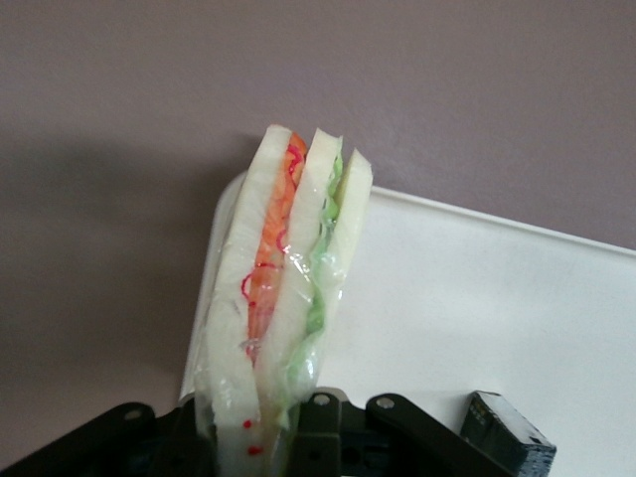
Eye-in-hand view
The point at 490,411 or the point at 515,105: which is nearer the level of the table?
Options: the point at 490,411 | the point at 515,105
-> the point at 515,105
